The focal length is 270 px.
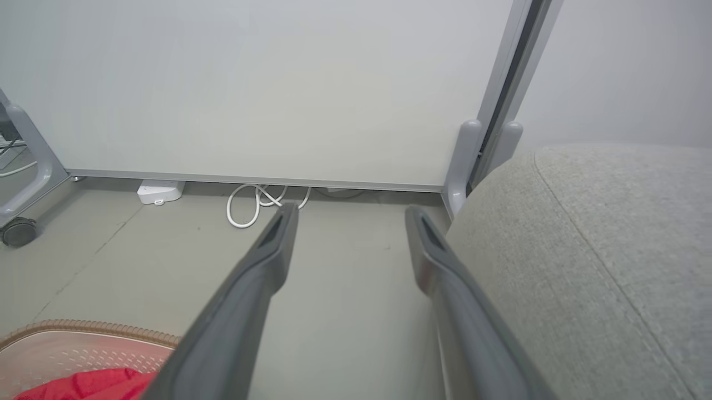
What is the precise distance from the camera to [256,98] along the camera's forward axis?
0.51 m

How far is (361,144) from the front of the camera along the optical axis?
1.835 feet

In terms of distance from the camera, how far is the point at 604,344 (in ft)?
0.42

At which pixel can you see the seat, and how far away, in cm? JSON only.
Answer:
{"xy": [601, 249], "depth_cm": 15.7}

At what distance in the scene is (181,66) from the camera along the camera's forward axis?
18.69 inches

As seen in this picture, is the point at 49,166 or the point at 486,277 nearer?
the point at 486,277

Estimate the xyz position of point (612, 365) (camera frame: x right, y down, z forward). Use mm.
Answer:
(125, 80, 122)

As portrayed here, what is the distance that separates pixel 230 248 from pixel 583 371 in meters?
0.58

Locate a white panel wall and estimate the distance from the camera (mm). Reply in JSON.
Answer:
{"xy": [267, 84], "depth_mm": 489}

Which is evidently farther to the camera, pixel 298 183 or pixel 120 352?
pixel 298 183

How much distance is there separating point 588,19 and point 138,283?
89.1 cm

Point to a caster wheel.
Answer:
(16,231)

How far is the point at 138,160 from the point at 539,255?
2.508ft

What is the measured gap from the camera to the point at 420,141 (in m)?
0.55

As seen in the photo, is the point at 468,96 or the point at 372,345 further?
the point at 468,96

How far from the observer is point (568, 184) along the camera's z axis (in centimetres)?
20.4

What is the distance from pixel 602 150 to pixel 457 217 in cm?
15.2

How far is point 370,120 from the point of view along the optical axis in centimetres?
52.6

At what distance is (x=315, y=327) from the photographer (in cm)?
45.0

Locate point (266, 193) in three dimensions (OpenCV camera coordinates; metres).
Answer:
(-0.219, -0.014, 0.685)

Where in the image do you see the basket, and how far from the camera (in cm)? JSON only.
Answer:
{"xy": [84, 333], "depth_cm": 28.6}

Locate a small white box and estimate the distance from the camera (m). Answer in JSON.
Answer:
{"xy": [158, 192], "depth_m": 0.656}

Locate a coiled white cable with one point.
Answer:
(256, 200)
